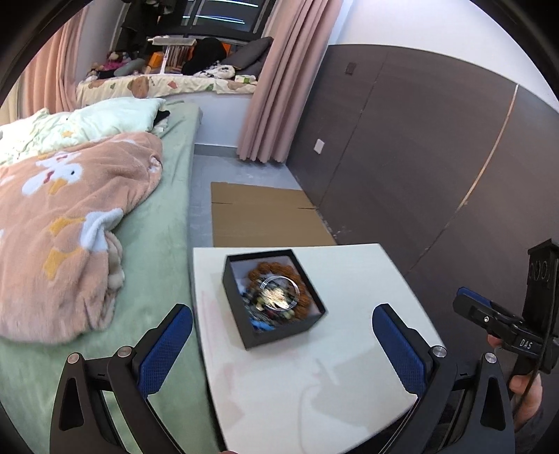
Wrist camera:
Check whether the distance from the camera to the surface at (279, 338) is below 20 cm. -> no
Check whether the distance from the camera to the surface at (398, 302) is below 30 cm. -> no
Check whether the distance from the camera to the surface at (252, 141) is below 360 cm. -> yes
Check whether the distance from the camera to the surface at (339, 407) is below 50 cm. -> yes
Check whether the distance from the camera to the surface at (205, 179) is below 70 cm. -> no
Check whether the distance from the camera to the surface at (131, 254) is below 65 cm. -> yes
